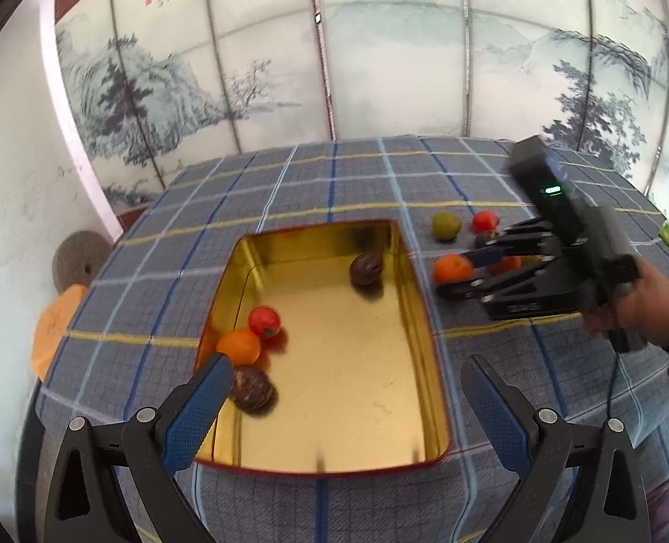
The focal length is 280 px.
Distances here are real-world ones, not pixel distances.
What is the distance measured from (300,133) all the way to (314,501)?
1.09 metres

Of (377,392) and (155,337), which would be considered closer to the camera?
(377,392)

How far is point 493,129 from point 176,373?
114.2cm

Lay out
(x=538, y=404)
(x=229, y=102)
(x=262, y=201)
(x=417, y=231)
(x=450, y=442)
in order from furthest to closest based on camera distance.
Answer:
(x=229, y=102) → (x=262, y=201) → (x=417, y=231) → (x=538, y=404) → (x=450, y=442)

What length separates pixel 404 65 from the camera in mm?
730

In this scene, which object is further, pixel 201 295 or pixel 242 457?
pixel 201 295

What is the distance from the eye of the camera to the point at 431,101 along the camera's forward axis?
2.662ft

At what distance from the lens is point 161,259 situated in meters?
0.38

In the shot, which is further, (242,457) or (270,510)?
(242,457)

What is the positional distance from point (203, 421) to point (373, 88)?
1.00m

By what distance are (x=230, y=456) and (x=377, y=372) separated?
14.2 centimetres

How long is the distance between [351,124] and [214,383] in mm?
989

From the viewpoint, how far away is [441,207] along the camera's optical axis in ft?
1.25

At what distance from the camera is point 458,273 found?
247 mm

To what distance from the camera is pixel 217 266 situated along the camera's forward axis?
0.35 meters

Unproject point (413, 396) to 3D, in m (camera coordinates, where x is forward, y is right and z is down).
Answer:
(0.200, 0.061, 0.099)

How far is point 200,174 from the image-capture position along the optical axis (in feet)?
2.05

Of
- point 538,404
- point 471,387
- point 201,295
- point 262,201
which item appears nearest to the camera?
point 471,387

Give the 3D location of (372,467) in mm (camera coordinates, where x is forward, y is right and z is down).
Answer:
(165, 26, 140)

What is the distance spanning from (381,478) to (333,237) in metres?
0.24

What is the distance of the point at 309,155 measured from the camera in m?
0.59

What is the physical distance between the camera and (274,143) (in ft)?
3.48

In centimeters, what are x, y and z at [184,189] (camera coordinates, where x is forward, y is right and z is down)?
(57.4, -35.3, -19.2)
